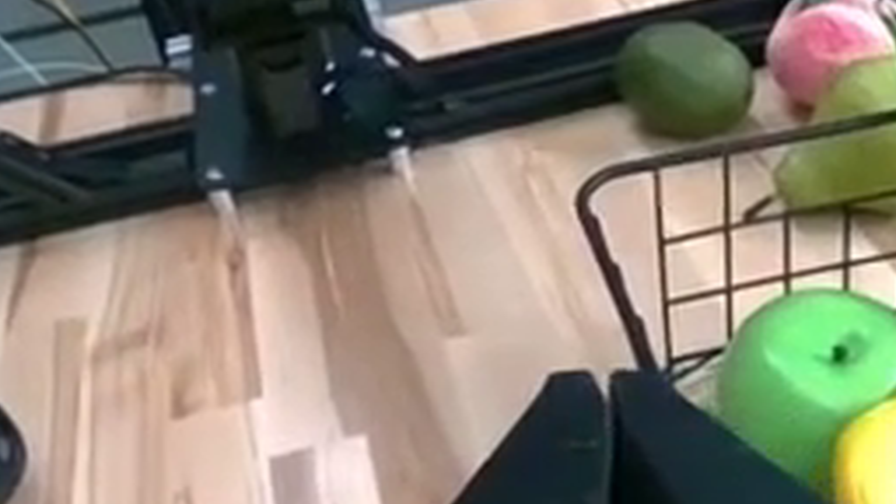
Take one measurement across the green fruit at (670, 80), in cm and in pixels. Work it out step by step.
Actual size ≈ 7.5 cm
Opposite edges: (617, 80), (750, 80)
Size in pixels = 750 − 617 = 133 px
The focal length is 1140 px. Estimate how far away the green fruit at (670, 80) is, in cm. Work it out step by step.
Distance = focal length × actual size ÷ size in pixels = 1140 × 7.5 ÷ 133 = 64.3 cm
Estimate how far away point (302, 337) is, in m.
0.565
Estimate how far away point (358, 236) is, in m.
0.626
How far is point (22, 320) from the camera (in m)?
0.600
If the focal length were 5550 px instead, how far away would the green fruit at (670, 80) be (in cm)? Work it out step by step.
Distance = focal length × actual size ÷ size in pixels = 5550 × 7.5 ÷ 133 = 313.0 cm
